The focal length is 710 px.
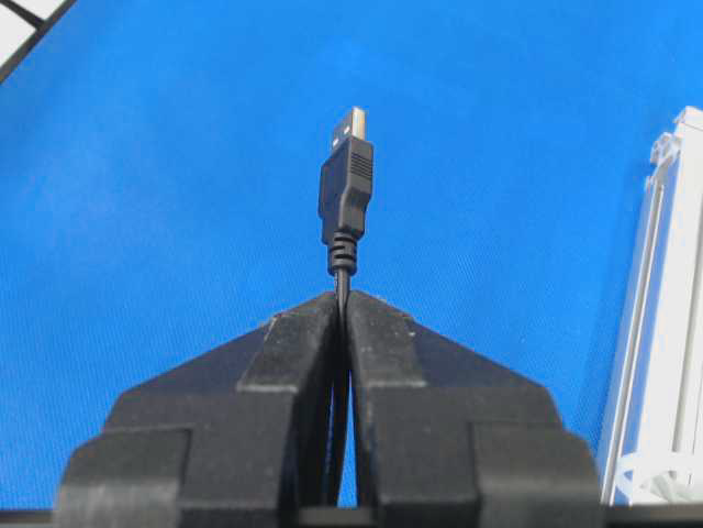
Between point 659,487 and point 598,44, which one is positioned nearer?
point 659,487

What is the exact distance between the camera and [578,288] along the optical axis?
0.279 meters

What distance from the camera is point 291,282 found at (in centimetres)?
26.3

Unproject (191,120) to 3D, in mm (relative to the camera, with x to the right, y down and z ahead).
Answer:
(-63, -63, 292)

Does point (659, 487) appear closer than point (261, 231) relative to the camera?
Yes

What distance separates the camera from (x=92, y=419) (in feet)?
0.754

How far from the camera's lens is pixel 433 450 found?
3.12 inches

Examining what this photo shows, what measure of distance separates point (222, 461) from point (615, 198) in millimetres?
264

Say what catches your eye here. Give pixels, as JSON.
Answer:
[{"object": "wire", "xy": [347, 193]}]

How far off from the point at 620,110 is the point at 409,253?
0.437 feet

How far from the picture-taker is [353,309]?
5.28 inches

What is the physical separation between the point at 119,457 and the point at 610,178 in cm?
27.6

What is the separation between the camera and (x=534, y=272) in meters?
0.280

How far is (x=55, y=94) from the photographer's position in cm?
28.9

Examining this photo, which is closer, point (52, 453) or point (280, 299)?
point (52, 453)

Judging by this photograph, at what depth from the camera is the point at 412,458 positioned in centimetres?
7.9

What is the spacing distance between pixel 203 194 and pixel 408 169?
0.084 metres

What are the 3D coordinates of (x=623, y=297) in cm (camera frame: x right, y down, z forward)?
(10.9, 0.9, 28.1)
